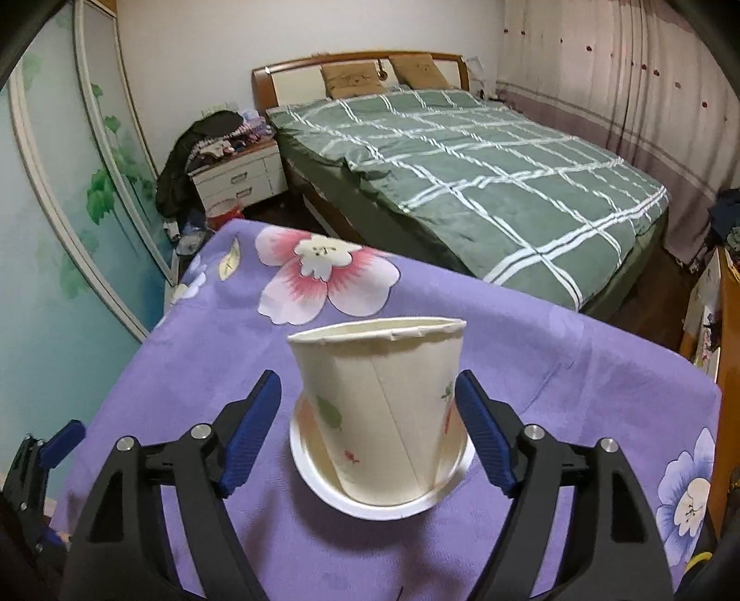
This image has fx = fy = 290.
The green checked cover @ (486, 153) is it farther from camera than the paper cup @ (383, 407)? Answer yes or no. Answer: yes
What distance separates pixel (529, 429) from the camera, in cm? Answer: approx. 6.9 centimeters
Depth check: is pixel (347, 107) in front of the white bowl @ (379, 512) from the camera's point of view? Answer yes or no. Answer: no
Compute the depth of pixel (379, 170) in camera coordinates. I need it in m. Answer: approx. 0.828 meters
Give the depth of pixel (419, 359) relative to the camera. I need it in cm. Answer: approx. 10.7 centimeters
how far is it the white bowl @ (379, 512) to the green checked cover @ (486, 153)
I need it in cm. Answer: approx. 118.9 centimeters
